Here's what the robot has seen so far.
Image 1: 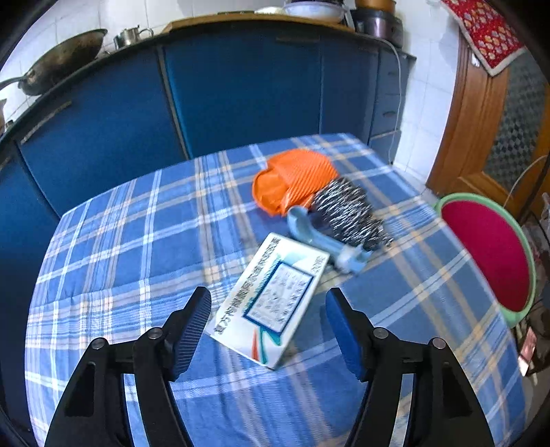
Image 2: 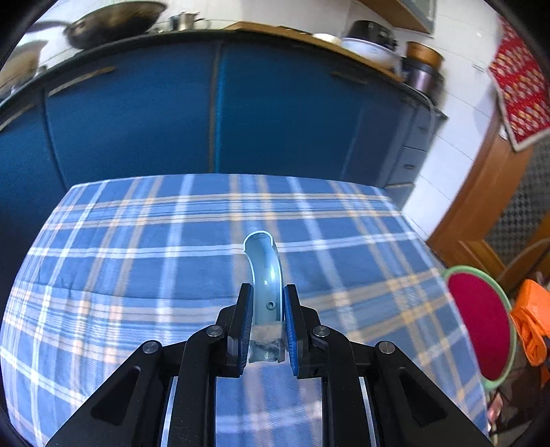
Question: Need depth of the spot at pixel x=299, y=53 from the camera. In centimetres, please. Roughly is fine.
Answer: 35 cm

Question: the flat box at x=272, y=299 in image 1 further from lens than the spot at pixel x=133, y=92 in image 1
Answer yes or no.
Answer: no

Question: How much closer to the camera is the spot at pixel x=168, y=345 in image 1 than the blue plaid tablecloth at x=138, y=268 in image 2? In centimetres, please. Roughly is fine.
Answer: 10 cm

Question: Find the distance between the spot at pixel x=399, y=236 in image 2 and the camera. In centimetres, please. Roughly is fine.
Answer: 25 cm

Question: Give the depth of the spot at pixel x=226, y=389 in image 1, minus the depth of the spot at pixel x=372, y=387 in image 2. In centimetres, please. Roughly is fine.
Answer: 5 cm

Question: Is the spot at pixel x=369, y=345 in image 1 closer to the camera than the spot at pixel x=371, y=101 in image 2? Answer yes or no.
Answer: yes

